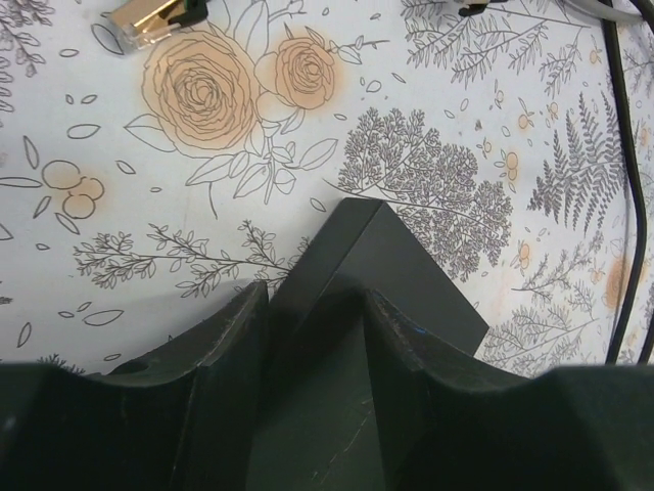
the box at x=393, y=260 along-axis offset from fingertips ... 0.9 inches
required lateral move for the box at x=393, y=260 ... right
